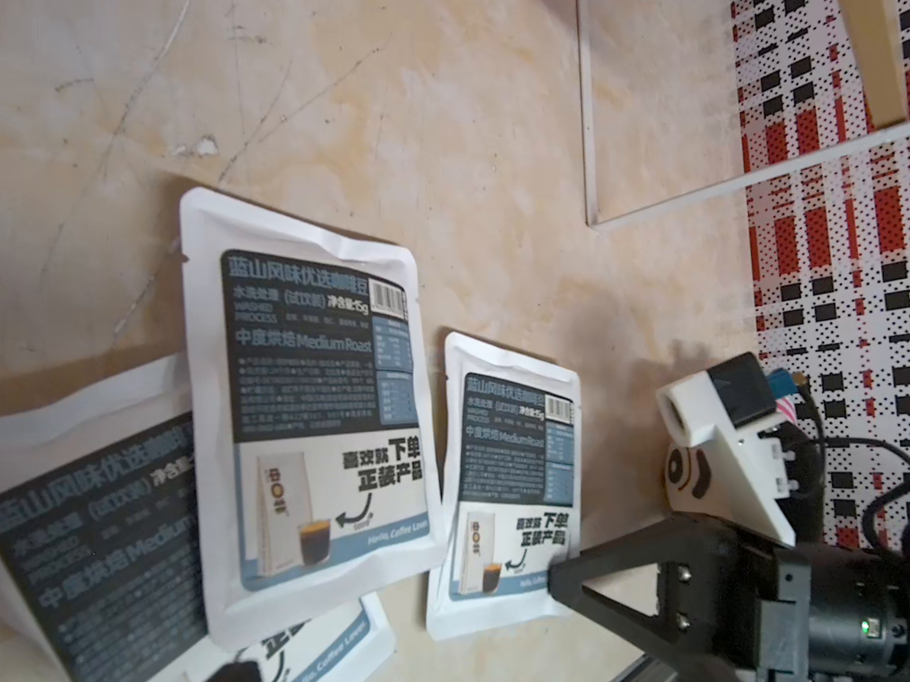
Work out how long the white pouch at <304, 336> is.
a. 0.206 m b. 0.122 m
b.
